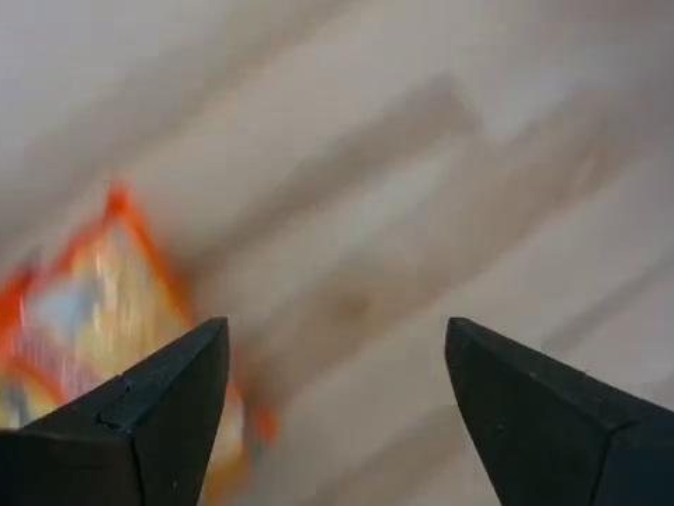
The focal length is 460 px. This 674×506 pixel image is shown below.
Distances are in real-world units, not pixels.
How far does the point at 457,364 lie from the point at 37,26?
242 mm

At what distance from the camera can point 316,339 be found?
0.22 metres

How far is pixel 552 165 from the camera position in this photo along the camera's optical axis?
22.0 cm

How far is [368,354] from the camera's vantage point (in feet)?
0.72

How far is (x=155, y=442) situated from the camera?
0.207 feet

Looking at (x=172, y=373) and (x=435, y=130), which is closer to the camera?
(x=172, y=373)

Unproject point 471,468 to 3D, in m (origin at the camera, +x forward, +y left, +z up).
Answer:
(0.223, -0.064, -0.104)

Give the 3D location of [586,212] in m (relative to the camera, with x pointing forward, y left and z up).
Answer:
(0.222, -0.115, 0.019)

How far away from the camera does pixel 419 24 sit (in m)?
0.22

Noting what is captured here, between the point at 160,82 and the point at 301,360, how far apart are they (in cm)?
14.9

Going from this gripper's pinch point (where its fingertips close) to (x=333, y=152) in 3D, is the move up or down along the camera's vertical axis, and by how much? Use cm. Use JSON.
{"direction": "up", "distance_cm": 6.7}

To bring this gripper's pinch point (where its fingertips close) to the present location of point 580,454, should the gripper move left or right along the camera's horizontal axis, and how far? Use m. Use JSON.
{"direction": "right", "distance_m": 0.034}

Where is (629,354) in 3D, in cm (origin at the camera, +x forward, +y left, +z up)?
(22.4, -13.7, -4.8)

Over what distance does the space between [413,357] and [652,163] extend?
0.466 ft

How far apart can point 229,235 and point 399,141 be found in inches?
3.61

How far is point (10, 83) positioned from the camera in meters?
0.21

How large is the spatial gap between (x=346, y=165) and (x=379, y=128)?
0.076 ft

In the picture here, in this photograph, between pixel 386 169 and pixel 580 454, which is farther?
pixel 386 169

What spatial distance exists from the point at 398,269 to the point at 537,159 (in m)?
0.08

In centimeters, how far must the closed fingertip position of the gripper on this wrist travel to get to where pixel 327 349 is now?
11.2

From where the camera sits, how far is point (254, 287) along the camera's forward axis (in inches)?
8.51

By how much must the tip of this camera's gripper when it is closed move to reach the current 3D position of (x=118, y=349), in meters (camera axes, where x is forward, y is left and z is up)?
(0.066, 0.088, -0.019)

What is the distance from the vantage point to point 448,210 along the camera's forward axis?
0.22 meters

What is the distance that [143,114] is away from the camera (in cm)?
21.1

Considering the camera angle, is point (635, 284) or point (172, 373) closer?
point (172, 373)
